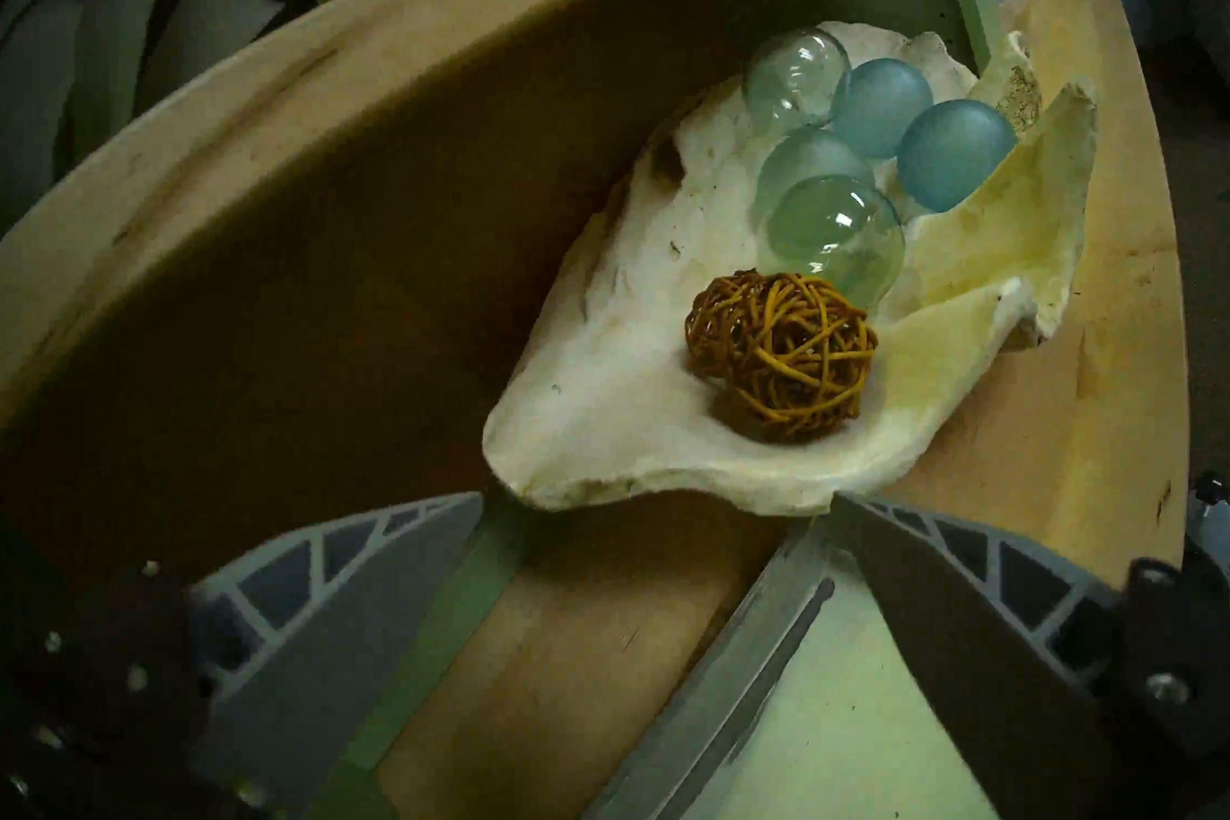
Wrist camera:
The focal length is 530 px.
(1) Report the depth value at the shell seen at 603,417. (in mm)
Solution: Approximately 312 millimeters.
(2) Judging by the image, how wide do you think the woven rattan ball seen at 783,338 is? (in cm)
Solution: Roughly 7.1 centimeters.
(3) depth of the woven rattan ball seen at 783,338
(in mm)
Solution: The camera is 249 millimeters from the woven rattan ball seen at 783,338.
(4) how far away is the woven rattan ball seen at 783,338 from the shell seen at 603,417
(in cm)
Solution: 11.9 centimeters
